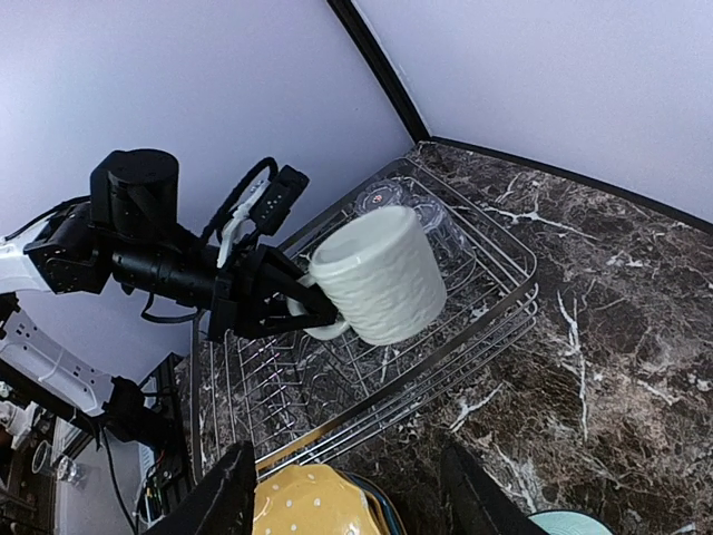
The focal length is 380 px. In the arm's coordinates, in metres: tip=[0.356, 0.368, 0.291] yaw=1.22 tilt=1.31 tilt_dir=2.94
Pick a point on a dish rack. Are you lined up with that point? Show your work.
Dish rack: pixel (303, 396)
Spot straight below the gripper: (508, 532)
Offset right in the picture ~ -0.230 m
Offset up in the picture ~ 0.212 m
Picture right, in the arm's axes = (cos(yaw), sin(yaw)) = (cos(1.22), sin(1.22)) = (0.344, 0.939)
Picture up, in the arm's axes = (-sin(yaw), cos(yaw)) = (-0.939, 0.344)
Move = offset right * picture right + offset up * picture up = -0.230 * (0.344, 0.939) + 0.212 * (-0.939, 0.344) = (-0.278, -0.143) m
New position = tip + move = (0.356, 0.368) + (-0.278, -0.143) = (0.078, 0.225) m
Distance to move = sqrt((-0.278)**2 + (-0.143)**2) = 0.313 m
Lined up (within 0.02 m)? 0.313 >= 0.02, so no
